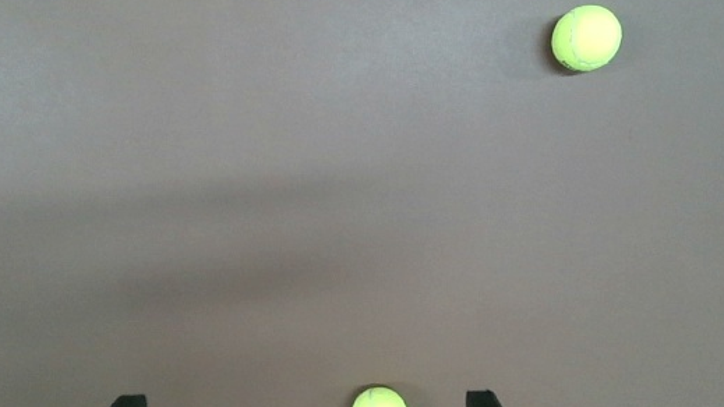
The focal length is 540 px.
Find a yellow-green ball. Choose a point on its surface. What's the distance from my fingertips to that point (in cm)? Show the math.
Where the fingertips would meet: at (308, 400), depth ≈ 16.4 cm
Yellow-green ball: at (586, 35), depth ≈ 53.7 cm
Ahead = object depth - fingertip depth = 53.7 - 16.4 = 37.3 cm
Right of the fingertips ≈ 25.3 cm
Down from the fingertips ≈ -22.9 cm
Total distance = √(ahead² + right² + down²) = √(37.3² + 25.3² + (-22.9)²) = 50.6 cm
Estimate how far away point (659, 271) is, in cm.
64.2
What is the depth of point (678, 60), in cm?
59.2
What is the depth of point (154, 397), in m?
0.691
